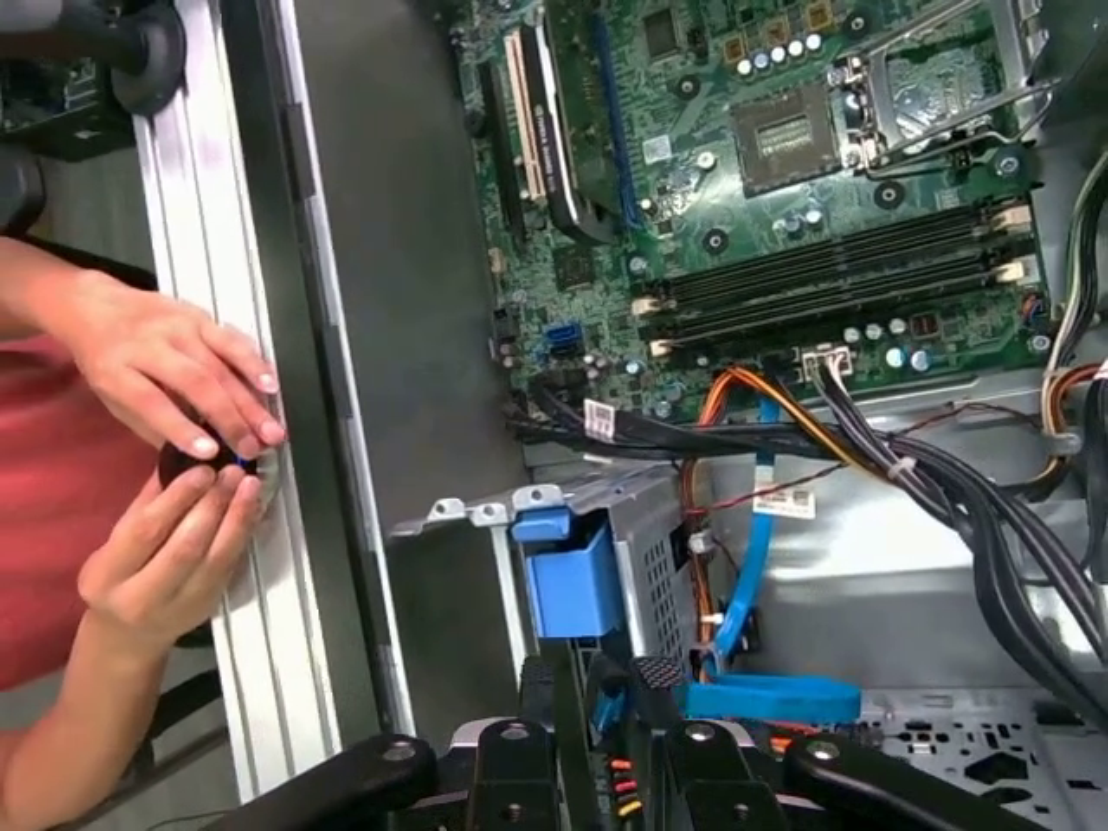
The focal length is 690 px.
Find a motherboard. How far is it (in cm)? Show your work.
Pixel: (767, 186)
Endpoints: (485, 219), (1034, 162)
Apparent size = √((1034 − 485)² + (219 − 162)²) = 552 px
True size ≈ 25.3 cm
Depth = focal length × true size / apparent size = 690 × 25.3 / 552 = 31.6 cm
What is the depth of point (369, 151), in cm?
27.4
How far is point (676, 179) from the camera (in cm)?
33.2
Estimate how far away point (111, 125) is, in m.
1.683
